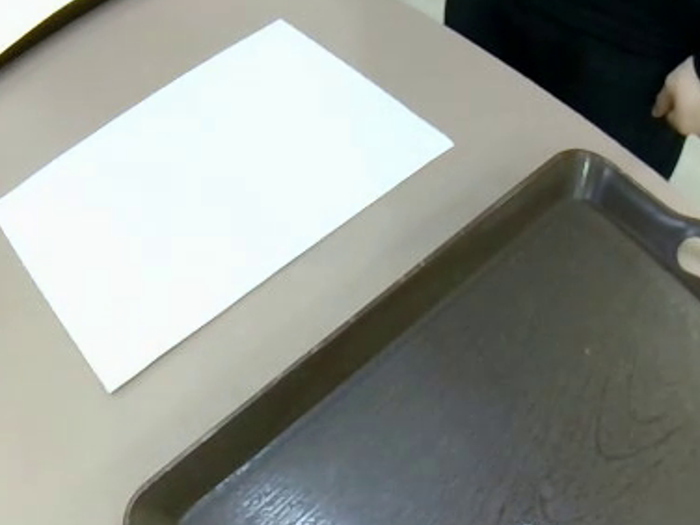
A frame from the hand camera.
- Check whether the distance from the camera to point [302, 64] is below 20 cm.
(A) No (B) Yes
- (A) No
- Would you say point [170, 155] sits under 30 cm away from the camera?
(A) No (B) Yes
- (A) No
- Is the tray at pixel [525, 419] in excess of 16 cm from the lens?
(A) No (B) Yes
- (B) Yes
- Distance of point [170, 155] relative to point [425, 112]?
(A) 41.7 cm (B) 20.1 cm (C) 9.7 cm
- (B) 20.1 cm
